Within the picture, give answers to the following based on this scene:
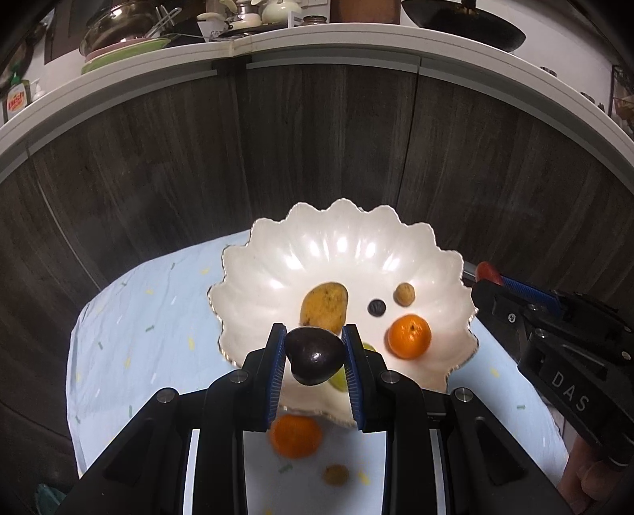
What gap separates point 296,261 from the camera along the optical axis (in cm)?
33.0

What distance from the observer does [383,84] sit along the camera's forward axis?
308 millimetres

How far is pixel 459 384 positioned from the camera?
0.696 feet

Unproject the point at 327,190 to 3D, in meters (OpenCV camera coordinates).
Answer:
(0.023, -0.139, 0.500)

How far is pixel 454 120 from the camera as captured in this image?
0.939 feet

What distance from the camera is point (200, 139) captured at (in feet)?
1.42

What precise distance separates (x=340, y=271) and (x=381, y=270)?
2.24 inches

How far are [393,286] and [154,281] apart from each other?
1.141 feet

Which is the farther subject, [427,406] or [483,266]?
[483,266]

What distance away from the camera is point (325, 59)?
0.32 metres

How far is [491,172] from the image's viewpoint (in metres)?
0.30

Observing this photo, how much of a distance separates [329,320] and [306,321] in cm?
2.2

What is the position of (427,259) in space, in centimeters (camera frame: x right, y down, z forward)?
(14.3, 0.2, 29.8)

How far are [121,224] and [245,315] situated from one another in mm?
319

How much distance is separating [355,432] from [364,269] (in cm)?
20.9

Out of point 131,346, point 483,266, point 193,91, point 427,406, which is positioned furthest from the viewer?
point 193,91

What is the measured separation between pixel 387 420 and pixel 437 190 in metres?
0.40

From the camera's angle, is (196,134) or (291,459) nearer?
(291,459)

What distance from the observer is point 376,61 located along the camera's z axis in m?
0.28

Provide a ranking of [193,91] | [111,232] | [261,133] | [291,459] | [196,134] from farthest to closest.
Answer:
[261,133], [196,134], [193,91], [111,232], [291,459]

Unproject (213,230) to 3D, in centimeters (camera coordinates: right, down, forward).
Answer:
(-25.8, -7.0, 57.0)

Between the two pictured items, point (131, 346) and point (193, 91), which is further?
point (193, 91)

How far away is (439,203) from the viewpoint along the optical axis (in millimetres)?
386
